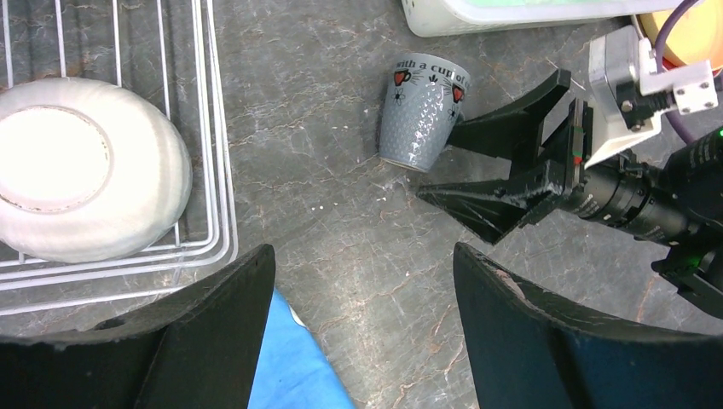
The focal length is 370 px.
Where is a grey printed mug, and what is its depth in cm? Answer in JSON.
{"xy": [428, 89], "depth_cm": 29.6}
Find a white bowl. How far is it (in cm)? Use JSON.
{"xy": [96, 164], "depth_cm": 19.0}
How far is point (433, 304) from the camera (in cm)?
35.8
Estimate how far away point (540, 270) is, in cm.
40.8
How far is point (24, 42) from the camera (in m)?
0.257
